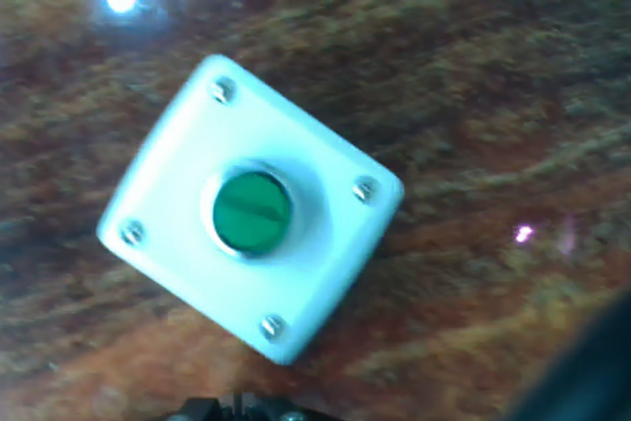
I'm curious how wide the green button is. Round it. Reply in plain English.
The span of the green button from edge to edge is 2 centimetres.

Find the depth of the green button. Round it. Reply in plain English.
The z-distance from the camera to the green button is 17 centimetres.

